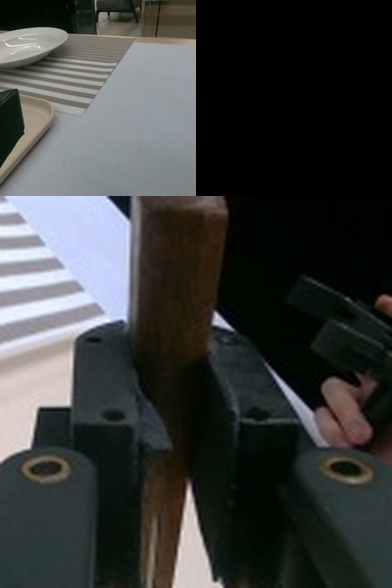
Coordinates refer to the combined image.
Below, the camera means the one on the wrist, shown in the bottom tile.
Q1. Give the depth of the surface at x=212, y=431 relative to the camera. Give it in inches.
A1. ~3.6 inches

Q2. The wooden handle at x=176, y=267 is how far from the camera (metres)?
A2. ~0.088 metres

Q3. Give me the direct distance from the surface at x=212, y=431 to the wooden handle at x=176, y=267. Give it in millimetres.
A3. ~24 millimetres

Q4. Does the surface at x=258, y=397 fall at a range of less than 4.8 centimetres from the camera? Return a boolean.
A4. False

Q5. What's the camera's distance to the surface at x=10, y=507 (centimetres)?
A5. ~6.5 centimetres

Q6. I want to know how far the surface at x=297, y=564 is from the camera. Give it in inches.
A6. ~3.2 inches

